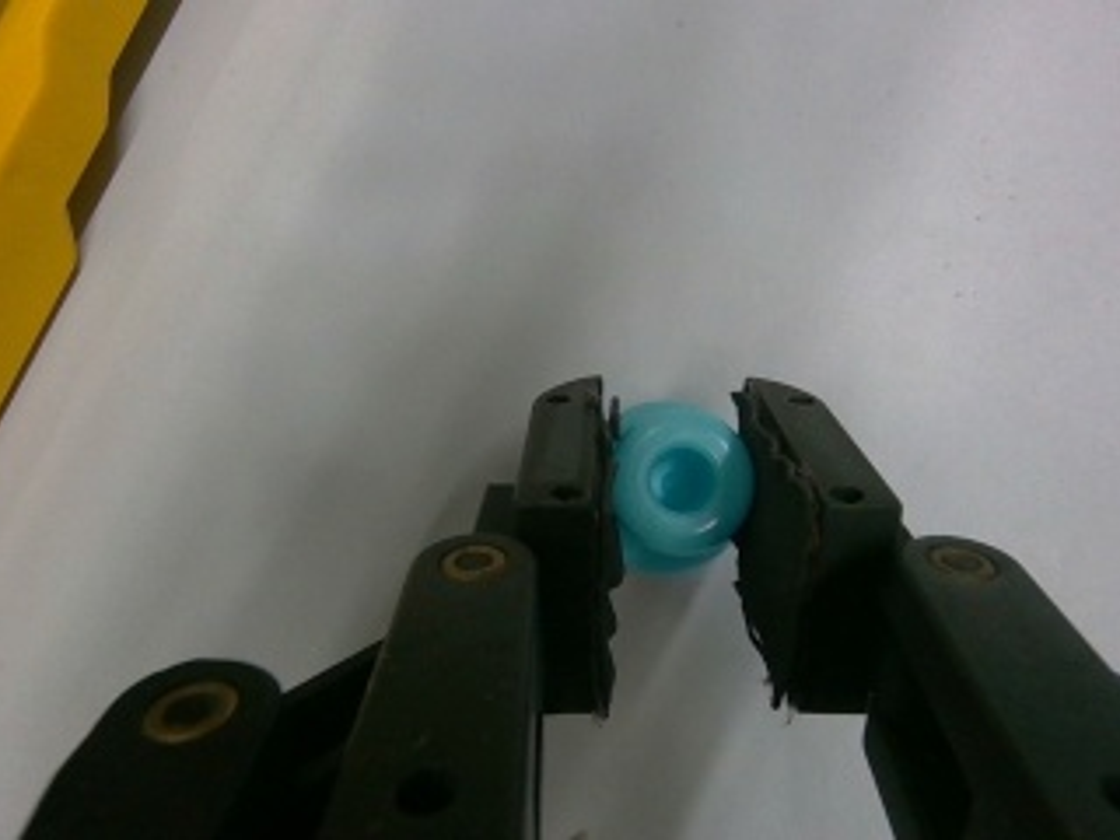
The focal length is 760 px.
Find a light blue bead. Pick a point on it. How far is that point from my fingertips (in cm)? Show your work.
Where the fingertips would meet: pixel (666, 470), depth ≈ 11.4 cm
Light blue bead: pixel (680, 484), depth ≈ 9.8 cm
Ahead = object depth − fingertip depth = 9.8 − 11.4 = -1.6 cm
Right of the fingertips ≈ 0.1 cm
Down from the fingertips ≈ 0.1 cm
Distance = √(ahead² + right² + down²) = √((-1.6)² + 0.1² + 0.1²) = 1.6 cm
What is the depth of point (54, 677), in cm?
13.6
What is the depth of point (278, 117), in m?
0.141
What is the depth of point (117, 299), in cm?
14.2
